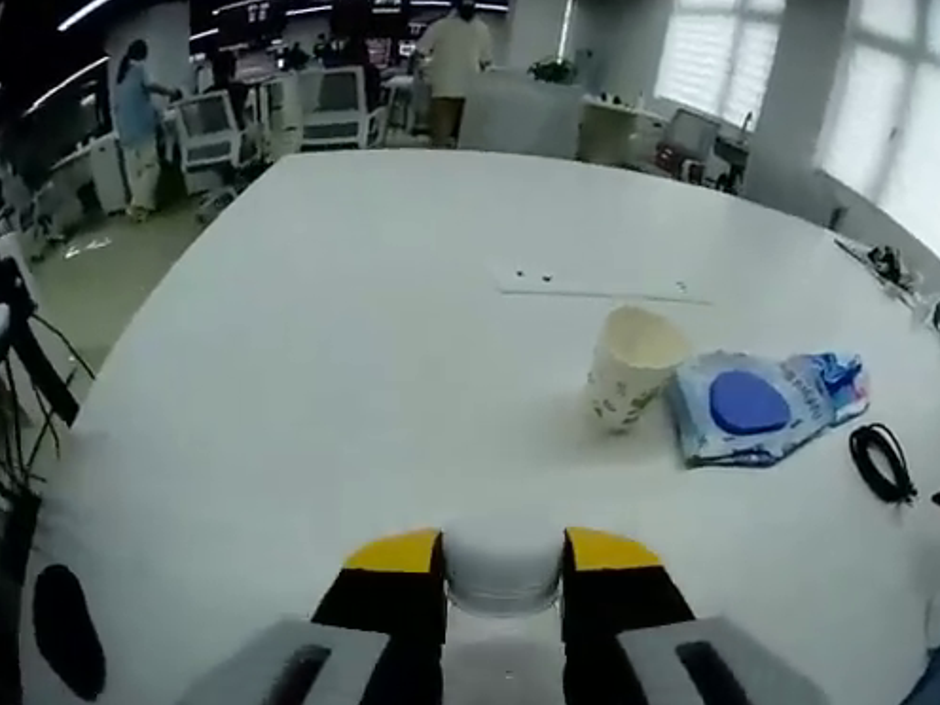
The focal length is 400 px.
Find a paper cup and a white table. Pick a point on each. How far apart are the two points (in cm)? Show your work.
Paper cup: pixel (633, 366), depth ~ 24.8 cm
White table: pixel (340, 379), depth ~ 31.2 cm
Difference in the image plane ~ 22.0 cm
Depth difference = 31.2 - 24.8 = 6.4 cm
Straight-line distance = sqrt(difference in the image plane**2 + depth difference**2) = sqrt(22.0**2 + 6.4**2) = 22.9 cm
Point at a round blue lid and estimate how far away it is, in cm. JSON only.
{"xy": [757, 408], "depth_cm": 33.0}
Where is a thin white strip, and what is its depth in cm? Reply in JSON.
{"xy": [601, 285], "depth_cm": 47.2}
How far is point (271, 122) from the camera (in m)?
2.320
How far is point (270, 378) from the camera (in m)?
0.301
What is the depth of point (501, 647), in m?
0.181
